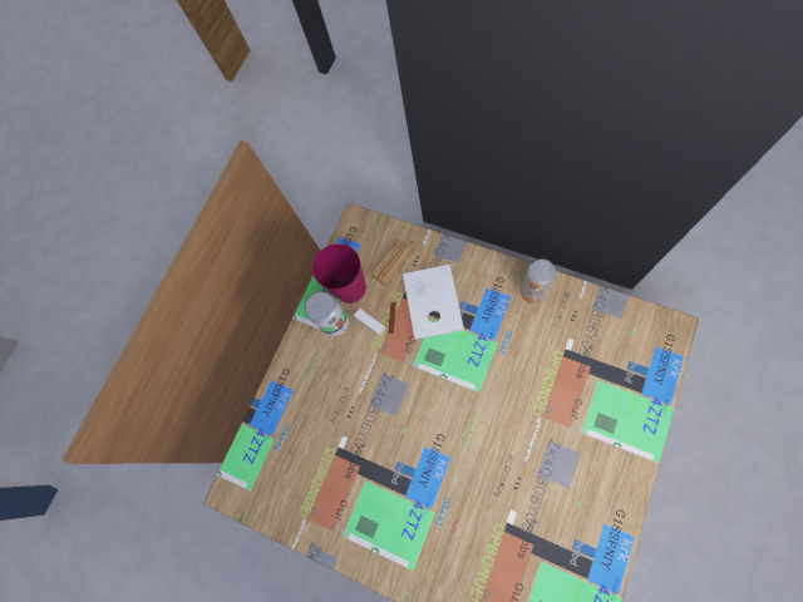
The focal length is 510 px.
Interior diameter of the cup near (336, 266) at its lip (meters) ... 0.096
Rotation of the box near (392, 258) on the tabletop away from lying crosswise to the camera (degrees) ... 52
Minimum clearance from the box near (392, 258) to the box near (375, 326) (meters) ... 0.078
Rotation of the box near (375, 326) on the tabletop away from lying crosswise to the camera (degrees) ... 38
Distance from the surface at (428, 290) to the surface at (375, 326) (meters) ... 0.141
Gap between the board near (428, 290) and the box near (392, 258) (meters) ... 0.018
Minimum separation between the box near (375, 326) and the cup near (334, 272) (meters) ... 0.023
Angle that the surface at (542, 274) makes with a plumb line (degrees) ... 89
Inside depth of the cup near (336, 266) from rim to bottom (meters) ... 0.131
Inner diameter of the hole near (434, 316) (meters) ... 0.029
